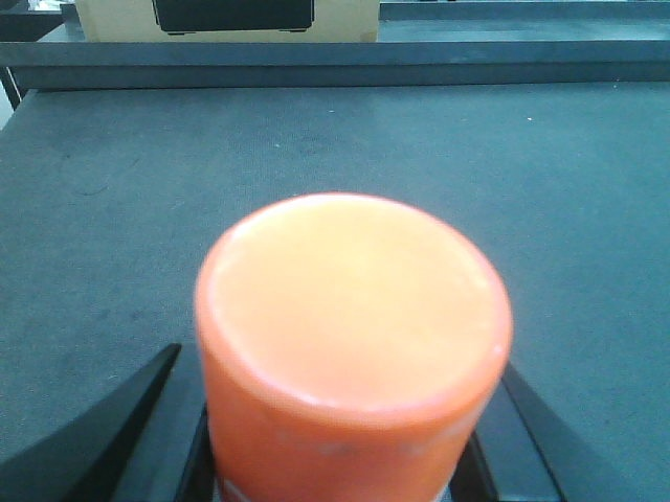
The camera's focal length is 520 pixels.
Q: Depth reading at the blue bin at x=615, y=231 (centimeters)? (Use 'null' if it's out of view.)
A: null
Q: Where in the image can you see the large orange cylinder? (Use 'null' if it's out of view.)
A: x=351, y=302
